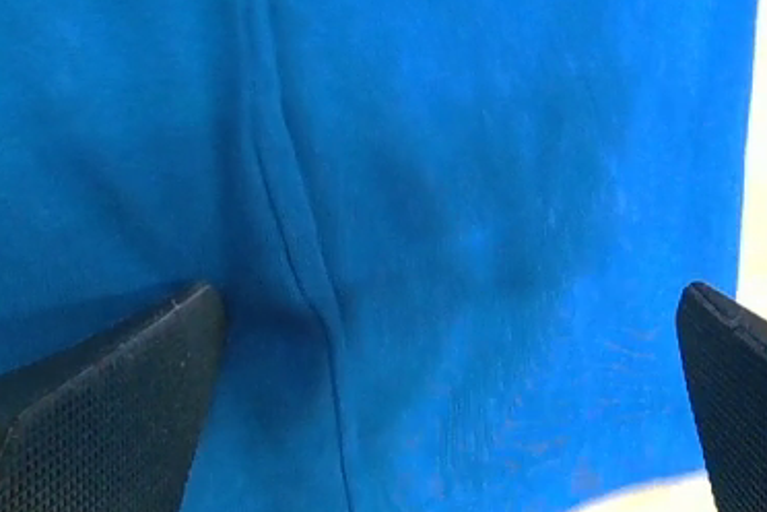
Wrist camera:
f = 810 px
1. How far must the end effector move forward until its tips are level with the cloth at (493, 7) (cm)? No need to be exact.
Approximately 5 cm
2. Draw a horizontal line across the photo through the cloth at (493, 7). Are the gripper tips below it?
Yes
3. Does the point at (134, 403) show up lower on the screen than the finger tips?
Yes
